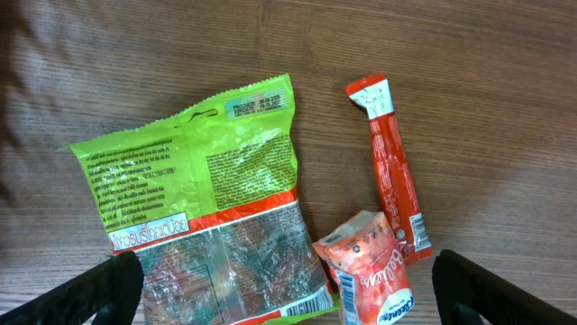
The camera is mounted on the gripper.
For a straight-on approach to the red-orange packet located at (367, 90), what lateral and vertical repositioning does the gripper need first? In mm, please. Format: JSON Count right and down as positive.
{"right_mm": 58, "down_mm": -25}

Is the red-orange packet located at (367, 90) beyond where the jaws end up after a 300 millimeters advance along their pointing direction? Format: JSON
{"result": false}

